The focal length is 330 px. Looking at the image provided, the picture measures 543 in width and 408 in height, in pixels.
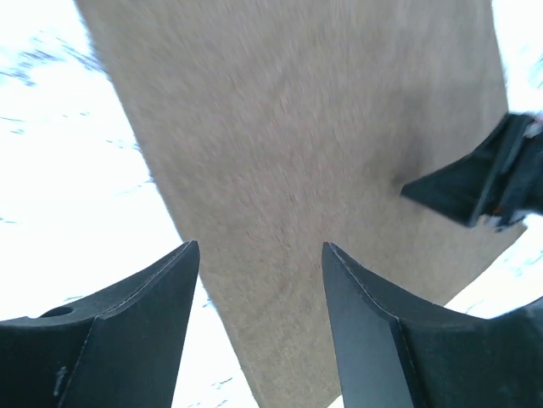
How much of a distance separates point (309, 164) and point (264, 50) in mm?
112

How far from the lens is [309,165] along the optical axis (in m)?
0.331

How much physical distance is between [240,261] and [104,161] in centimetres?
14.2

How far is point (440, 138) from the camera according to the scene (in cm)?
41.1

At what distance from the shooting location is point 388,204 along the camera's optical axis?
0.384 m

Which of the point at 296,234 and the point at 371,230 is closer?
the point at 296,234

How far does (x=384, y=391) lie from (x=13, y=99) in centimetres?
27.5

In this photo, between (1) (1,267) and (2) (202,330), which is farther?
(2) (202,330)

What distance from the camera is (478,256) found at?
474 millimetres

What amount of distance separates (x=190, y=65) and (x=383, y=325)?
0.262 m

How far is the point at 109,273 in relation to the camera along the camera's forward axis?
0.856ft

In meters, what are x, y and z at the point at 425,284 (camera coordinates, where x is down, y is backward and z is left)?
(0.099, -0.430, -0.198)

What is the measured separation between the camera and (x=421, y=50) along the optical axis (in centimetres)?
38.0

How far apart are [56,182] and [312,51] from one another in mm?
248

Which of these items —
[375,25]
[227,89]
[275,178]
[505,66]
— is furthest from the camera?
[505,66]

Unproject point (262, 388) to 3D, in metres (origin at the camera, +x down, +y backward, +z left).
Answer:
(0.185, -0.337, 0.011)

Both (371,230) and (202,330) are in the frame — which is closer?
(202,330)

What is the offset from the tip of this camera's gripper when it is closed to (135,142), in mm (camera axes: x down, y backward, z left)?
(-70, -109, 102)

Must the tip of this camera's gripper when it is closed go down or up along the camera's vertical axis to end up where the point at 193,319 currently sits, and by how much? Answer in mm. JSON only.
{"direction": "down", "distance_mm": 80}

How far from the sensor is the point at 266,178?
1.024 ft

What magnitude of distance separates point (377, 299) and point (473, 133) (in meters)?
0.446

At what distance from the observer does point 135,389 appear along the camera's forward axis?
0.083 meters

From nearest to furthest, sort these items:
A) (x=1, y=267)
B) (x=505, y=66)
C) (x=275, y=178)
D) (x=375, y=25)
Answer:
1. (x=1, y=267)
2. (x=275, y=178)
3. (x=375, y=25)
4. (x=505, y=66)

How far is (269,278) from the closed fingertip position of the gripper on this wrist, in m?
0.183

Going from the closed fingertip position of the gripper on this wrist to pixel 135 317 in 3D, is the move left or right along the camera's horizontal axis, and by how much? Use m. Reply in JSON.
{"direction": "left", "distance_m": 0.028}

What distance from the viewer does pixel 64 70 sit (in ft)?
0.764

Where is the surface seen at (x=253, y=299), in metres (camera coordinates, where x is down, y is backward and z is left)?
(0.088, -0.321, 0.020)
